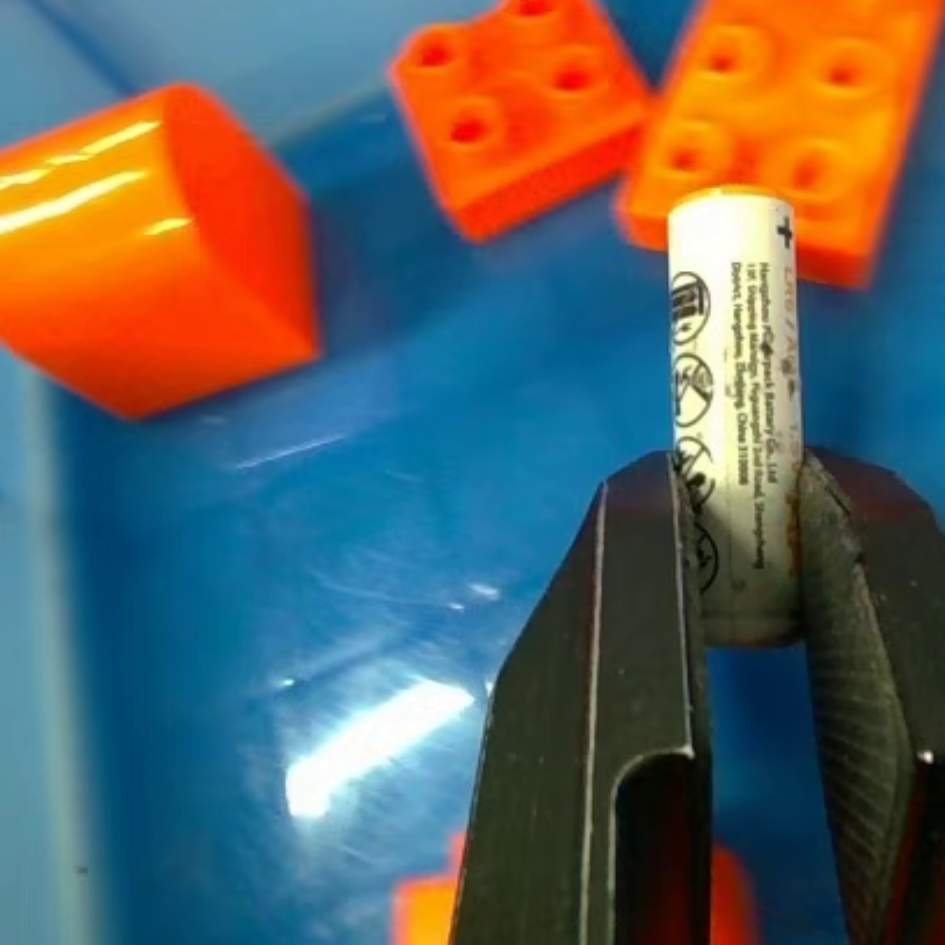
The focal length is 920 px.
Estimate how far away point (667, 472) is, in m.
0.092
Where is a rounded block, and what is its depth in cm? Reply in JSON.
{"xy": [128, 247], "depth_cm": 10.6}
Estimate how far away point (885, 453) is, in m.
0.106
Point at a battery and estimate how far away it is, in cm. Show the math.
Position in the image: (734, 400)
Opposite edges: (731, 188), (744, 641)
Size in pixels = √((744 - 731)² + (641 - 188)²) = 453 px
Real size ≈ 4.6 cm
Depth = focal length × real size / size in pixels = 920 × 4.6 / 453 = 9.3 cm
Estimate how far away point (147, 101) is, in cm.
10.9
